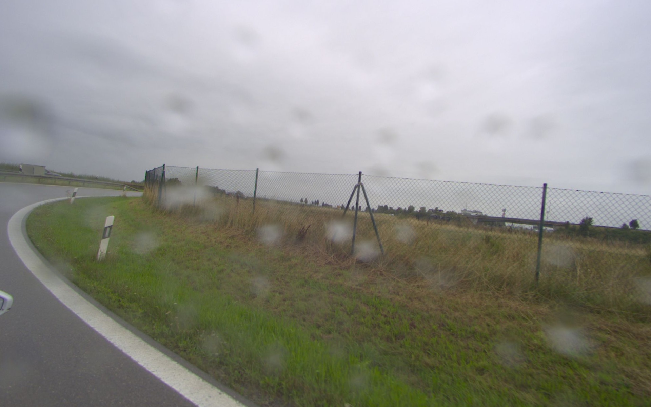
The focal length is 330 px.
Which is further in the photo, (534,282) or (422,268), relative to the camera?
(422,268)

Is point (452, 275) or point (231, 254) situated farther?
point (231, 254)

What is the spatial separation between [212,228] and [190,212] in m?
2.09

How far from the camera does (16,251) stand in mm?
6525

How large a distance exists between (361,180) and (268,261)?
259cm

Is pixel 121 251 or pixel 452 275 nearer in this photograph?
pixel 452 275

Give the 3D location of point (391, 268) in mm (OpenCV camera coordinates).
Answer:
(1206, 1006, 6259)

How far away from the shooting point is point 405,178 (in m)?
6.32

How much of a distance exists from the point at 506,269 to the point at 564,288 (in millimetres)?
834

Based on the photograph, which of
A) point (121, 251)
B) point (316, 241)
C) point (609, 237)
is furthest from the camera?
point (609, 237)

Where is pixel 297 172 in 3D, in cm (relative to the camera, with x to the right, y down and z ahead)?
(-68, -91, 788)

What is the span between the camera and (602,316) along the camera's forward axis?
4834 millimetres

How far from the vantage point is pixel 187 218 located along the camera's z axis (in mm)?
11251

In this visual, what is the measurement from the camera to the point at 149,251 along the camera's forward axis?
8.25 metres

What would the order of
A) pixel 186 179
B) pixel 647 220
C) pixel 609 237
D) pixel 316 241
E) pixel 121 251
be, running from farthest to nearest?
pixel 609 237 → pixel 186 179 → pixel 121 251 → pixel 316 241 → pixel 647 220

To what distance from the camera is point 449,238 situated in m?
35.9

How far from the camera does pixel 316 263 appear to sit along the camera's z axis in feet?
22.6

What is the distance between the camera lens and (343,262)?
6.76 m

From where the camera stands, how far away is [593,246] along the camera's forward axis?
1028 inches

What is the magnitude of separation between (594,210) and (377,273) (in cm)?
350

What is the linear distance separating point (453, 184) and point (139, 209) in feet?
43.7

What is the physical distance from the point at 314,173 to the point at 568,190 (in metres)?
4.71

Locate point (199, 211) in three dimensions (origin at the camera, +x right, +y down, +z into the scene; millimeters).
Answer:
(-4145, -45, 10915)
